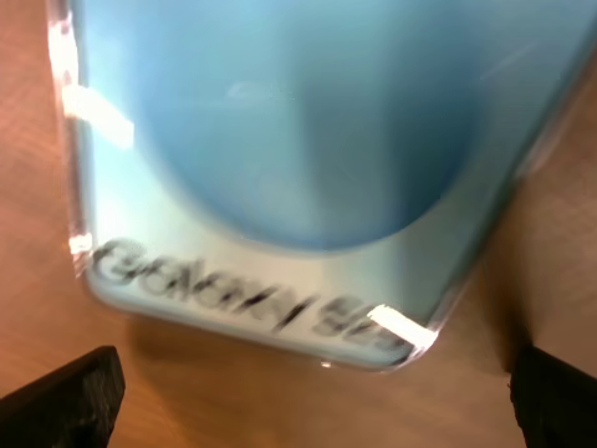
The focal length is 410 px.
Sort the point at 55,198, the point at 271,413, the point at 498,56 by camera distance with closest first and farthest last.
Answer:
the point at 498,56, the point at 55,198, the point at 271,413

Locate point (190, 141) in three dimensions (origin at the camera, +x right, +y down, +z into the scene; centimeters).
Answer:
(-1.9, -1.5, 7.2)

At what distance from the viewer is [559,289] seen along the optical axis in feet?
0.266

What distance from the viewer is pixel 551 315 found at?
8.5 cm

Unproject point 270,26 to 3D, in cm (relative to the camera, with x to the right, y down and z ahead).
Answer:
(-0.4, -3.0, 6.1)

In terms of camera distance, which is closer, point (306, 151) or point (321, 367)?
point (306, 151)

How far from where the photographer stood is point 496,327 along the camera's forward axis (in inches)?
3.48

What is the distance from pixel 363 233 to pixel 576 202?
0.039m

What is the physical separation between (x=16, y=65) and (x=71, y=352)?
7.1 centimetres

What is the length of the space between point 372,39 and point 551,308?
6.8cm

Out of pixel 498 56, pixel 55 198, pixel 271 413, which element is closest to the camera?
pixel 498 56

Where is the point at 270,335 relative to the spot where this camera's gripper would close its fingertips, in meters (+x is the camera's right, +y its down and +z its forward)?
(-0.011, -0.008, 0.001)

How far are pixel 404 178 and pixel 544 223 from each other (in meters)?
0.029

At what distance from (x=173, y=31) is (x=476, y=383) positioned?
102 mm

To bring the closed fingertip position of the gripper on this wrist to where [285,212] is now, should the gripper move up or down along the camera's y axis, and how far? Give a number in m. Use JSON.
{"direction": "up", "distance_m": 0.036}

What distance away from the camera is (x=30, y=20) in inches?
2.53

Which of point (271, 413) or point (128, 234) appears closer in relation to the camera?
point (128, 234)

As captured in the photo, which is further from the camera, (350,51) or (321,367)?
(321,367)

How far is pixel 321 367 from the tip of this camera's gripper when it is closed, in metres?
0.006

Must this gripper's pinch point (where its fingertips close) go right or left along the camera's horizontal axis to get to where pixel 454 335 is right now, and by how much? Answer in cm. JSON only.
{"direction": "right", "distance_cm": 3.1}

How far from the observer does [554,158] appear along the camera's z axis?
6.7 cm

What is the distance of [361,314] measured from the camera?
0.090 meters

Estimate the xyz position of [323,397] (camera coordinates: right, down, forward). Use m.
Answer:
(0.007, 0.046, 0.107)

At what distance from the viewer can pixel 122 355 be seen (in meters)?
0.105

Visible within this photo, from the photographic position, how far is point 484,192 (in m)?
0.071

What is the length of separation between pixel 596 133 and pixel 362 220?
0.042m

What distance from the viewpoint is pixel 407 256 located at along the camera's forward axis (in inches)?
3.17
